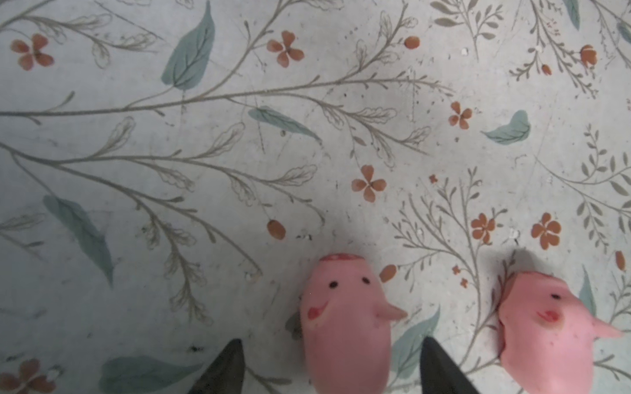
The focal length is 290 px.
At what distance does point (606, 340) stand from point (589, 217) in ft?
0.19

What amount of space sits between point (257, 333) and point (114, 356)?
0.05 meters

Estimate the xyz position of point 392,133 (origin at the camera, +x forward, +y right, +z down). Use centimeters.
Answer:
(12.6, 3.4, -2.6)

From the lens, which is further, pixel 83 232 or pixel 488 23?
pixel 488 23

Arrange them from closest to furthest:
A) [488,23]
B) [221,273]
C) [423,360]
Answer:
[423,360] < [221,273] < [488,23]

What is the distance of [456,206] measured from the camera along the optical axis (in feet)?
0.42

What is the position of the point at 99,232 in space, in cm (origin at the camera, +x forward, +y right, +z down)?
(10.6, -7.4, 1.1)

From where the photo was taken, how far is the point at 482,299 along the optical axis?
0.13 m

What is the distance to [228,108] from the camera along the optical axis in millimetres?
115

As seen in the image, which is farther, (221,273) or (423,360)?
(221,273)

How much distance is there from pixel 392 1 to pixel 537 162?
10.1 cm

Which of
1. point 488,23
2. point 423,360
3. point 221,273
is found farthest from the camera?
point 488,23

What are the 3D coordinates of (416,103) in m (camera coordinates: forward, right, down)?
(0.129, 0.046, -0.040)

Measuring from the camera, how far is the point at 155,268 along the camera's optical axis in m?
0.11

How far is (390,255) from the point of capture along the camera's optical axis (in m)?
0.12

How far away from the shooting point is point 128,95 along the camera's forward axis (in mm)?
110

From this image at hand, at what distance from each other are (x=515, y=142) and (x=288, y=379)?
141 millimetres

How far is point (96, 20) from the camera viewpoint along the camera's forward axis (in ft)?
0.36

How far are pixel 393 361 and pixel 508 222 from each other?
80 mm

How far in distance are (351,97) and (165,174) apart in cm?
7.9

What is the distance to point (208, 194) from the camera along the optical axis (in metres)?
0.11

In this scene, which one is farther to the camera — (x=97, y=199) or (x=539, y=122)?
(x=539, y=122)

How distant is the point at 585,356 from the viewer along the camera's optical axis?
0.11 metres
